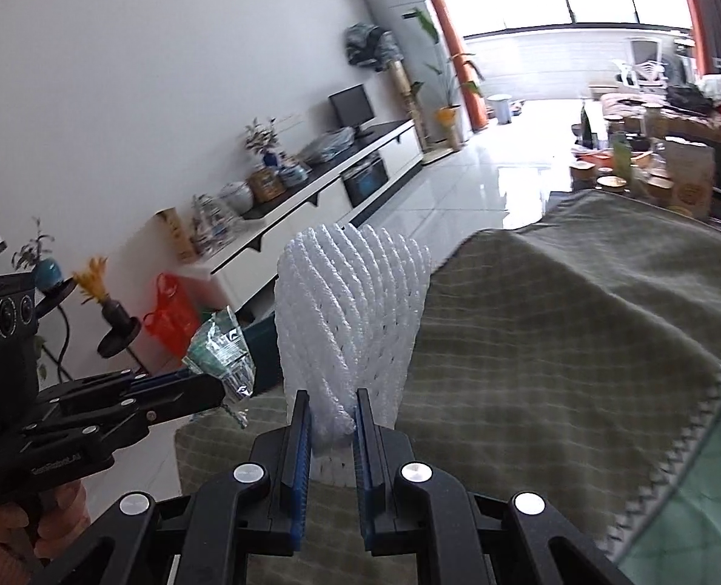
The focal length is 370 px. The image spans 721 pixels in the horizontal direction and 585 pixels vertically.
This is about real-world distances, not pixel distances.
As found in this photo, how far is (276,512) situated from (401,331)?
0.095 metres

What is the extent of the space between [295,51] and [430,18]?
4.051 feet

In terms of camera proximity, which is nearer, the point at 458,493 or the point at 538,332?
the point at 458,493

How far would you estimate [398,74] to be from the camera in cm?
251.9

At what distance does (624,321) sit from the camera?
0.575 ft

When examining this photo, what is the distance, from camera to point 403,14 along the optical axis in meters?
2.352

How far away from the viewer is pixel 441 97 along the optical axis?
8.794ft

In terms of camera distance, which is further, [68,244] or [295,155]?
[295,155]

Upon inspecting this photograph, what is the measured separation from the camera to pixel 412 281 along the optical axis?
0.527 feet

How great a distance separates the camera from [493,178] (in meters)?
2.190

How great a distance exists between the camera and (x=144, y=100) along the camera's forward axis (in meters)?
1.343

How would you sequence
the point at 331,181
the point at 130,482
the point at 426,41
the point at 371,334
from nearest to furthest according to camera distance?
the point at 371,334 → the point at 130,482 → the point at 331,181 → the point at 426,41

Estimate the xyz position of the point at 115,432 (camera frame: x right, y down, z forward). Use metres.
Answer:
(-0.107, 0.062, 0.130)

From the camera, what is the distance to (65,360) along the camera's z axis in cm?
115.8

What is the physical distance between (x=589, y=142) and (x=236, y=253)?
1.497m

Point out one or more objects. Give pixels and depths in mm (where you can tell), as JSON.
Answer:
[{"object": "white foam fruit net", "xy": [350, 308]}, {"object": "wrapper", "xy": [223, 353], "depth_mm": 198}, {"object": "cloth-covered table", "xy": [578, 326], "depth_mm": 192}]

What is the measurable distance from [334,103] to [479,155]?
3.792 ft

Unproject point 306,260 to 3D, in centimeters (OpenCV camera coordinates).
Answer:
(-2.2, -1.3, 14.9)
